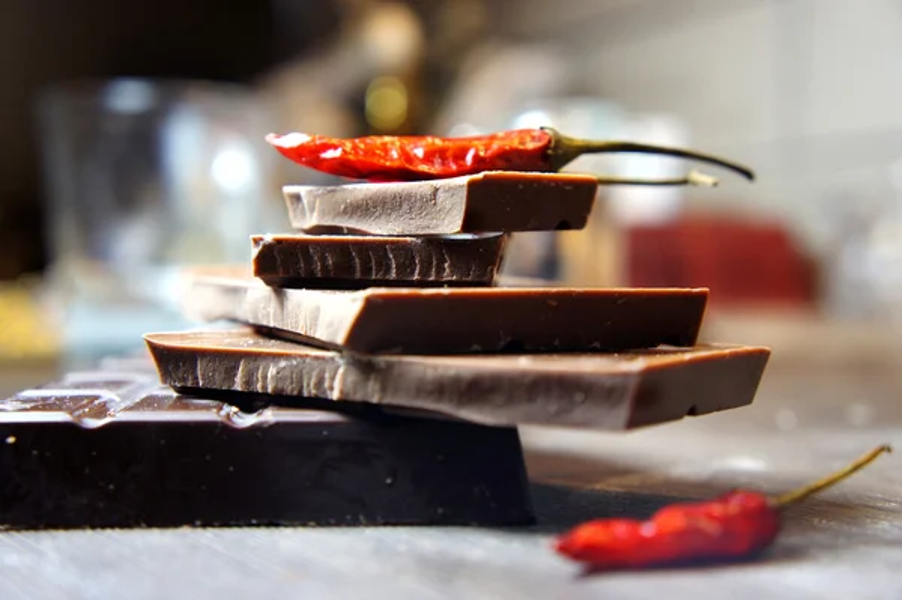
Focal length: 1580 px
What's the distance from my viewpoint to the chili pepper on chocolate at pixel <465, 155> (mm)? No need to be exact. 181
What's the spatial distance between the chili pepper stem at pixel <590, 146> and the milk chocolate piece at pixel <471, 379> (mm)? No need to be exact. 40
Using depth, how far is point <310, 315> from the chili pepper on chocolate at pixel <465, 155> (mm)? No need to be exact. 27
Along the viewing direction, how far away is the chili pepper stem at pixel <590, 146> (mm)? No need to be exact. 186
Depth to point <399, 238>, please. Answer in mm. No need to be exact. 174
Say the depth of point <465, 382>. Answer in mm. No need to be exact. 158
